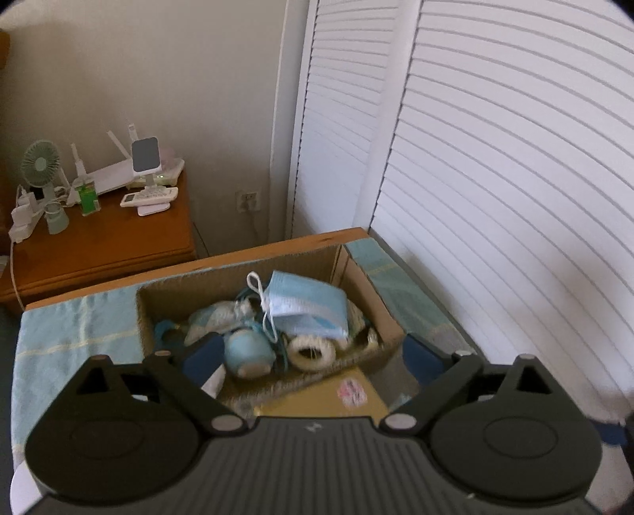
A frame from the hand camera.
[request] How far away from the viewer does the blue face mask sit, in metres? Just the number.
[reply] 0.257
[request] How long would a straight line from the point at x=298, y=230 to the pale blue ball near x=250, y=349 be, in metres? Just the number.
[reply] 0.724
